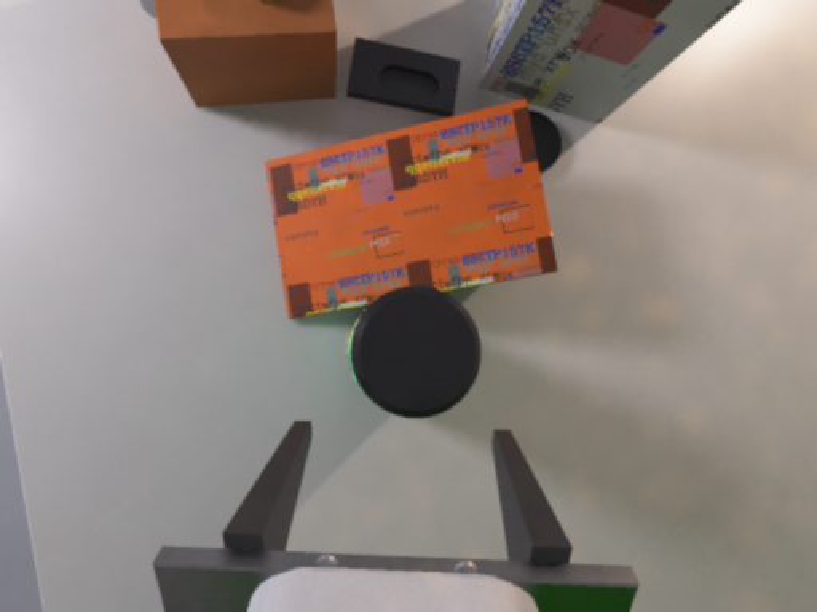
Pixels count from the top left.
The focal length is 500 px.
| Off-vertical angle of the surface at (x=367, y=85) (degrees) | 89 |
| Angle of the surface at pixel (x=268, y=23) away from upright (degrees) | 90 |
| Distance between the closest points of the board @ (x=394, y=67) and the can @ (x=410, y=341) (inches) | 6 |
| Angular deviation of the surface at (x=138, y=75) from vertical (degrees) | 90 |
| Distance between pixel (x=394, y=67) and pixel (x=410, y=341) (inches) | 10 |
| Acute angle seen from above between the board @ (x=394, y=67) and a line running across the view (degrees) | 8 |
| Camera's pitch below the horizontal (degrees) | 80 |
